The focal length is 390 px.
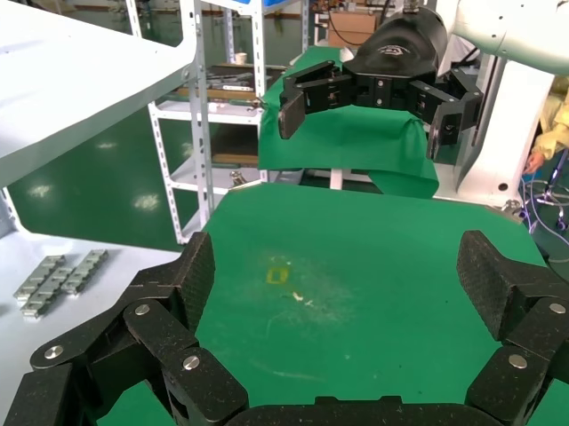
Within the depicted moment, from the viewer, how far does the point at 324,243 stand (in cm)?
63.4

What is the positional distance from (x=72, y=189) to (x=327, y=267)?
2143 millimetres

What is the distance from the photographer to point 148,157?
2.645m

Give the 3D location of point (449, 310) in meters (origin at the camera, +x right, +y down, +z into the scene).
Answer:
(0.227, 0.134, 0.515)

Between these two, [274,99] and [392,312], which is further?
[274,99]

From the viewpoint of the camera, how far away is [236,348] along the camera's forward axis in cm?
46.1

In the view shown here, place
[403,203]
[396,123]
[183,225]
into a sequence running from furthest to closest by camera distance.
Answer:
[183,225], [396,123], [403,203]

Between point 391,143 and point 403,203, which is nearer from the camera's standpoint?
point 403,203

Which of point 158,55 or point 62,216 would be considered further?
point 62,216

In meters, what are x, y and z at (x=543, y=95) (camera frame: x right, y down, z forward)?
(1.016, -0.463, 1.451)

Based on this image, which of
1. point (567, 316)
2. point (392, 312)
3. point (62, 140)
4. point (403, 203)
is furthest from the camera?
point (403, 203)

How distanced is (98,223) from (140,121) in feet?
4.642

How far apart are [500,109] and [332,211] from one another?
1.205m

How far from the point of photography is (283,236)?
0.647 meters

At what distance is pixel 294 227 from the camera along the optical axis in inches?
26.26

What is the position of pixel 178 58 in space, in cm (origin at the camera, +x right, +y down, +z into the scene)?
(-16.5, -24.2, 61.6)

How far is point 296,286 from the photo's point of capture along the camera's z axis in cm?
54.9

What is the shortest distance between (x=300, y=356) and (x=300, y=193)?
1.230 ft

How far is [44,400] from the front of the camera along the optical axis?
0.264ft

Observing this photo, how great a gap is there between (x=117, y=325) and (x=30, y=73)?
433mm

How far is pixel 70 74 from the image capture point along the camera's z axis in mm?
458

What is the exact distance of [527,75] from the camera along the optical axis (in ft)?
4.717

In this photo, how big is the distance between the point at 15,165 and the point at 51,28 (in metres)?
0.308
